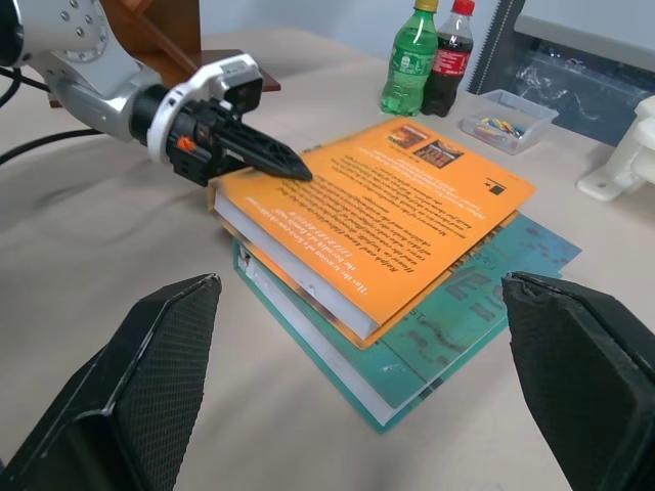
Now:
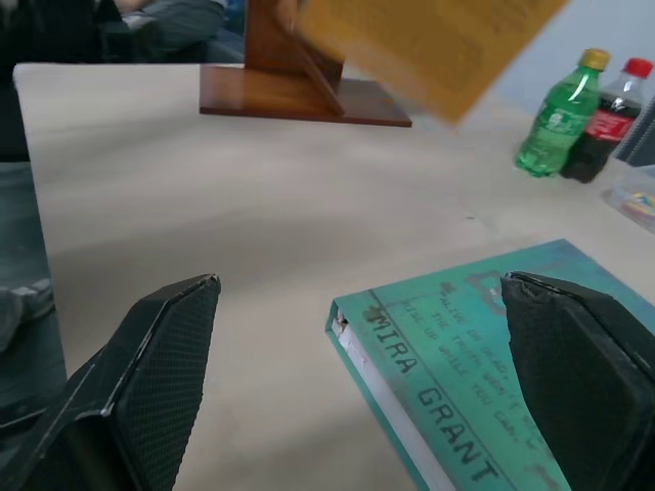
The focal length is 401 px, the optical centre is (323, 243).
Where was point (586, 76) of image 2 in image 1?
[423, 18]
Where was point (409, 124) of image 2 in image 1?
[279, 87]
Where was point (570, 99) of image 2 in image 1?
[414, 42]
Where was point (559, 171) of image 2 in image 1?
[419, 109]
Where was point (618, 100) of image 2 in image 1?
[453, 38]
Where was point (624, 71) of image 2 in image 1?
[453, 11]
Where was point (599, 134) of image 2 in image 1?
[444, 70]
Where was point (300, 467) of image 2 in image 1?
[234, 417]
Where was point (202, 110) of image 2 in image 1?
[53, 104]
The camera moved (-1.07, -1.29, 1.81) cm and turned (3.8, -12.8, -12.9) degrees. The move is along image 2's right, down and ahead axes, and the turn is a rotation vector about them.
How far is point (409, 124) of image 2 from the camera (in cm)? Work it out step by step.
In image 1: (279, 87)
Lens distortion: small
Corrected for the turn = (279, 87) rotated by (-3.8, 12.8, 12.9) degrees = (401, 120)
Disparity in x = 401 − 409 = -8 px, too small to triangulate
Depth by eye ≈ 58.7 cm
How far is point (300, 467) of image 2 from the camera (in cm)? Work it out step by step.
In image 1: (234, 417)
Lens distortion: small
Corrected for the turn = (234, 417) rotated by (-3.8, 12.8, 12.9) degrees = (284, 428)
Disparity in y = 428 − 467 = -39 px
Pixels from centre = 428 − 243 = 185 px
Depth = (focal length × move down − pixels from centre × move ahead) / disparity = (401 × (-1.29) − 185 × 1.81) / (-39) = (-517.29 − 334.85) / (-39) = -852.14 / (-39) = 21.8 cm
